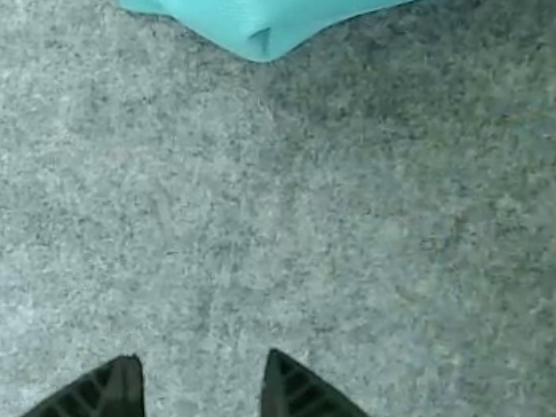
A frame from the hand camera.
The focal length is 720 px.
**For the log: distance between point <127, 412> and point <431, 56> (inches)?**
around 7.3 inches

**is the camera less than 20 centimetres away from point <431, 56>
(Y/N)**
N

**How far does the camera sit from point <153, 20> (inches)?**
around 10.1 inches

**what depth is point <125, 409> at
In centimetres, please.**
around 11.8 centimetres

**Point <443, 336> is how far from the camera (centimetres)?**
around 26.4 centimetres

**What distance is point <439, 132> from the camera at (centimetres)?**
around 26.3 centimetres

